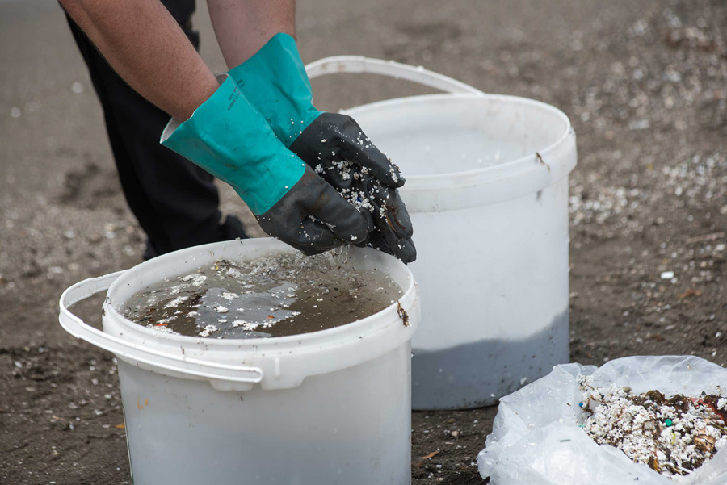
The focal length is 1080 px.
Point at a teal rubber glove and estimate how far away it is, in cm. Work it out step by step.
Location: (326, 141)
Edge pixels: (254, 56), (415, 257)
Apparent span = sqrt((415 - 254)^2 + (257 - 56)^2) = 258 px
Physical span ≈ 28.3 cm
Distance = focal length * physical span / apparent span = 1080 * 28.3 / 258 = 118.5 cm
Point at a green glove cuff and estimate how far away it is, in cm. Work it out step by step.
Location: (237, 147)
Edge pixels: (195, 113), (288, 189)
Apparent span = sqrt((288 - 195)^2 + (189 - 113)^2) = 120 px
Physical span ≈ 12.3 cm
Distance = focal length * physical span / apparent span = 1080 * 12.3 / 120 = 110.7 cm
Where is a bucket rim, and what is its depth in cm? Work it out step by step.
Location: (258, 341)
Edge pixels: (102, 305), (405, 305)
Apparent span = 405 - 102 = 303 px
Physical span ≈ 28.2 cm
Distance = focal length * physical span / apparent span = 1080 * 28.2 / 303 = 100.5 cm
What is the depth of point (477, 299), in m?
1.30
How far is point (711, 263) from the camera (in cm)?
162.8
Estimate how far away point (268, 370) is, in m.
0.98
